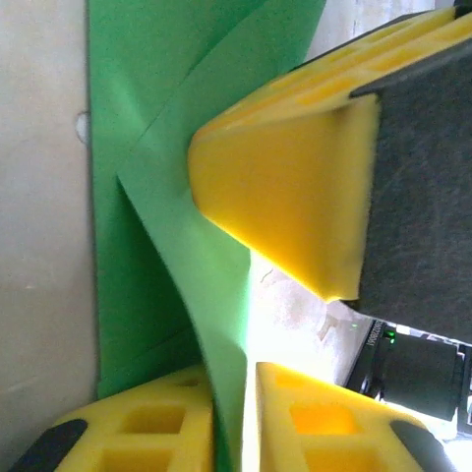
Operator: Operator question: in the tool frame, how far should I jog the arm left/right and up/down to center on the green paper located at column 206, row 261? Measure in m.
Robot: It's 0.007 m left and 0.028 m up in the gripper's frame.
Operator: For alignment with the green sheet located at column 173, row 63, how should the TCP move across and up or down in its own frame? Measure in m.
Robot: It's 0.013 m left and 0.070 m up.
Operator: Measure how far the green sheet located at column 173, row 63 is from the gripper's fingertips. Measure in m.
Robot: I estimate 0.073 m.
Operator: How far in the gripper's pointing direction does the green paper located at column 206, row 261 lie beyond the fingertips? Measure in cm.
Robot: Around 0.9 cm to go.
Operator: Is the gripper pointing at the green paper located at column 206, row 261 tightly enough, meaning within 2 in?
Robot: Yes
